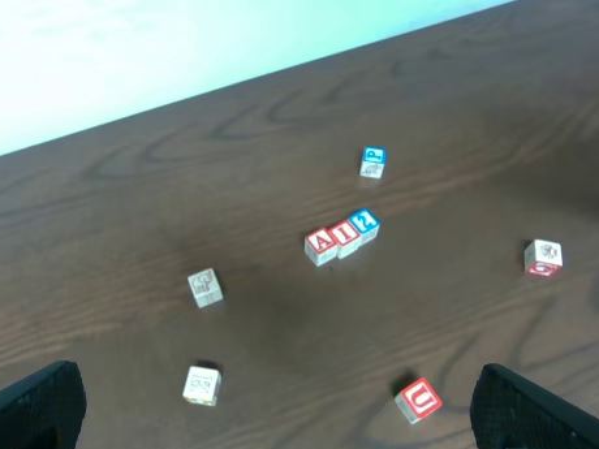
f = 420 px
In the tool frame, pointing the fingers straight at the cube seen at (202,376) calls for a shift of 7 cm to the left and 25 cm down.
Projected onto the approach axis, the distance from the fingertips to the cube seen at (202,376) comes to 25 cm.
